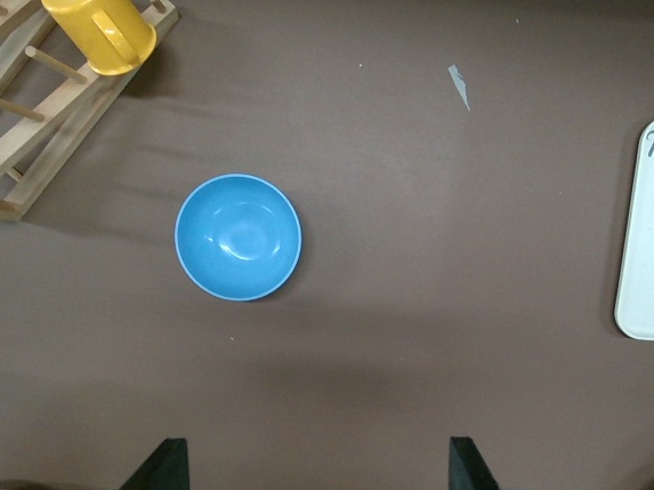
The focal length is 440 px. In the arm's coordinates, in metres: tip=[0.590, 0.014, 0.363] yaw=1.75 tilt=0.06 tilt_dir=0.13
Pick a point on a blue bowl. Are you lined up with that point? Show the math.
Blue bowl: at (239, 237)
Going straight down, the gripper lands at: (340, 286)
Gap right in the image ~ -0.116 m
Gap up in the image ~ 0.063 m
Image right, in the arm's axes = (cos(yaw), sin(yaw)) = (cos(1.75), sin(1.75)) = (-0.178, 0.984)
Image up, in the arm's axes = (-sin(yaw), cos(yaw)) = (-0.984, -0.178)
Move = gap right * image right + gap up * image up = -0.116 * (-0.178, 0.984) + 0.063 * (-0.984, -0.178) = (-0.041, -0.125) m
New position = tip + move = (0.590, 0.014) + (-0.041, -0.125) = (0.549, -0.111) m
Length of the move = sqrt((-0.041)**2 + (-0.125)**2) = 0.132 m
Lined up (within 0.02 m)? 0.132 >= 0.02, so no
